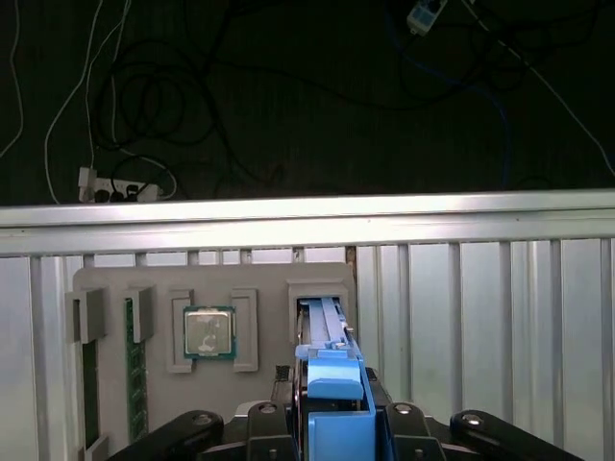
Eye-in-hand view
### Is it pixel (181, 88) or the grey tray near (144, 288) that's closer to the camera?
the grey tray near (144, 288)

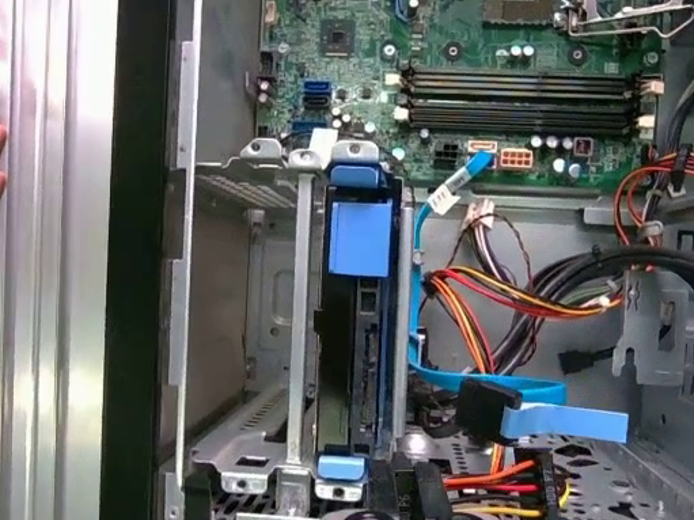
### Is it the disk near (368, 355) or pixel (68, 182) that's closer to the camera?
the disk near (368, 355)

